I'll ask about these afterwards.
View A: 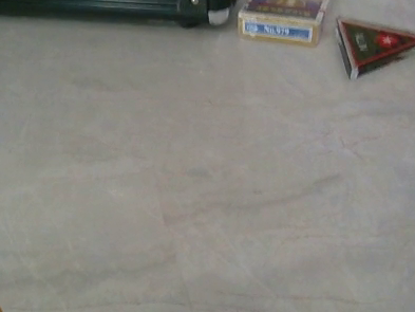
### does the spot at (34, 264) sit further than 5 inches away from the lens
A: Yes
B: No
A

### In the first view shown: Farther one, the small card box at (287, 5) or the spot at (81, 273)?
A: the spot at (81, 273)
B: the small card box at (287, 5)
B

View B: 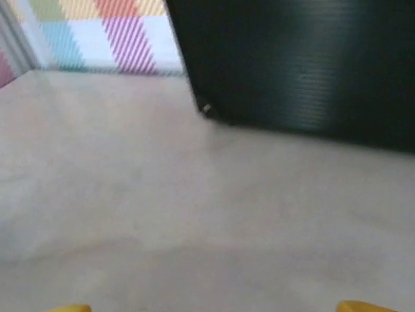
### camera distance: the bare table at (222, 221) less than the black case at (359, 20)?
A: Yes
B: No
B

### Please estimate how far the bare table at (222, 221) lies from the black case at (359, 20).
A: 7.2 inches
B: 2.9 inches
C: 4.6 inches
A

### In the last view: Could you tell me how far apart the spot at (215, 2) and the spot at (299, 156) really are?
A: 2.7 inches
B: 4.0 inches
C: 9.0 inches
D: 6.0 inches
D

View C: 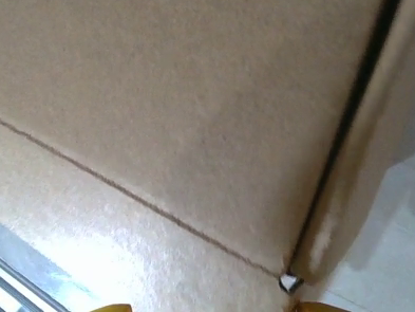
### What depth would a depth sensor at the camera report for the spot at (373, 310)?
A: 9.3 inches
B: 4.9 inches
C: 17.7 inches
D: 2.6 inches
B

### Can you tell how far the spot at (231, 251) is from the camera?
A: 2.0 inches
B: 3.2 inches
B

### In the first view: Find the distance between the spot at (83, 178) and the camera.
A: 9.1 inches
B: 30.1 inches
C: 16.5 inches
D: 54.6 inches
A

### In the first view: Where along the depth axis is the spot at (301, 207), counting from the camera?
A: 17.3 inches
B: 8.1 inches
B

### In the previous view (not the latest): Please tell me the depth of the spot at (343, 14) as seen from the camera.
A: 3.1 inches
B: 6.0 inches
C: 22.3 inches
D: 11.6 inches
D

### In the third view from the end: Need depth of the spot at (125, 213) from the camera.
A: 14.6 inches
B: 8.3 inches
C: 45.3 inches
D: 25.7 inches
B

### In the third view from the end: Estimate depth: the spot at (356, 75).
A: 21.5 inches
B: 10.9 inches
B

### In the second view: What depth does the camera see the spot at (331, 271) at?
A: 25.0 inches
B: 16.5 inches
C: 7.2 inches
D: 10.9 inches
D

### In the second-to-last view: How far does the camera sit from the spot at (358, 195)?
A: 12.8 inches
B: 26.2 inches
A

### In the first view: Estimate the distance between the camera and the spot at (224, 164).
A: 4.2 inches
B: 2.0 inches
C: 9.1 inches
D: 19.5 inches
C

